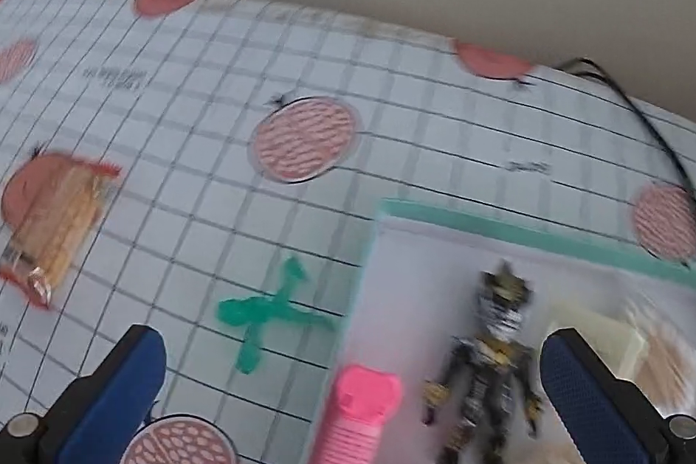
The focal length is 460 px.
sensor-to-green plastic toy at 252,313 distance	23.2cm.
